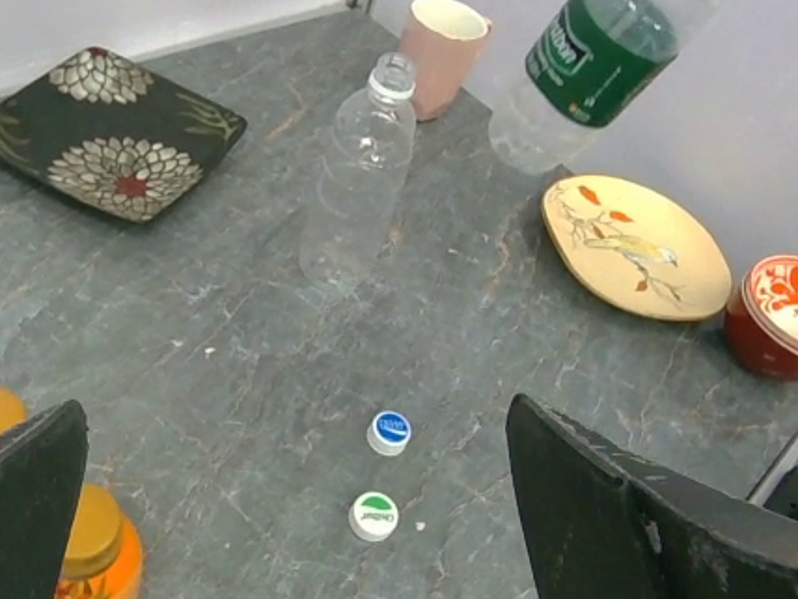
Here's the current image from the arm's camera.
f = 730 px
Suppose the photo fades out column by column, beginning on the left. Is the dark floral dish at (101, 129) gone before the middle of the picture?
Yes
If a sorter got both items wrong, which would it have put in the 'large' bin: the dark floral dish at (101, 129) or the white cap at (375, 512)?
The white cap
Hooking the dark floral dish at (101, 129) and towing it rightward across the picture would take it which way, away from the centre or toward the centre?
Toward the centre
